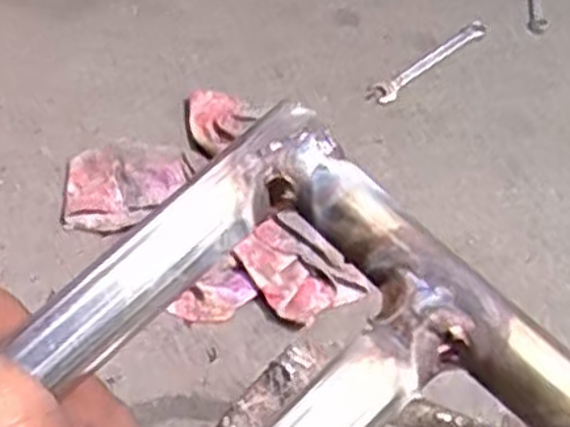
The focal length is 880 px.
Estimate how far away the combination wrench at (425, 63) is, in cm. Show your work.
Edge pixels: (373, 101), (485, 26)
Physical span across the line of sight ≈ 17.0 cm
Apparent span = √((485 - 373)² + (101 - 26)²) = 135 px
Distance = focal length · physical span / apparent span = 880 · 17.0 / 135 = 110.8 cm
